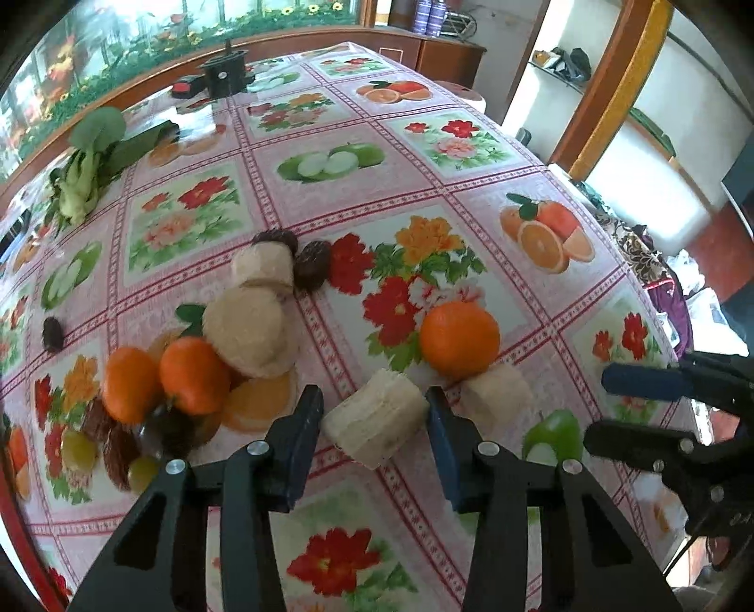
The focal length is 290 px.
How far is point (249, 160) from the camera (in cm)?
19.6
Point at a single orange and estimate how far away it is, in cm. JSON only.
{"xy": [460, 337], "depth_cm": 11.8}
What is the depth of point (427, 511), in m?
0.108
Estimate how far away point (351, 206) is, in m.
0.179
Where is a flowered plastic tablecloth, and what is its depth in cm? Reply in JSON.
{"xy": [377, 189], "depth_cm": 18.9}
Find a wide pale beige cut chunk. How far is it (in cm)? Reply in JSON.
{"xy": [248, 332], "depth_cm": 10.8}
